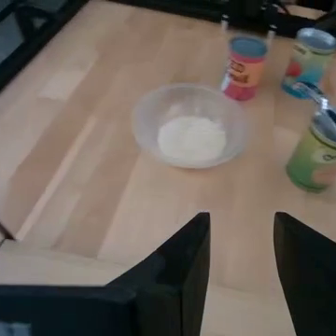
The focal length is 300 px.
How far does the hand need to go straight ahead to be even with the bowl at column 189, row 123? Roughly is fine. 36 centimeters
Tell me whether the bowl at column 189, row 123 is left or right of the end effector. left
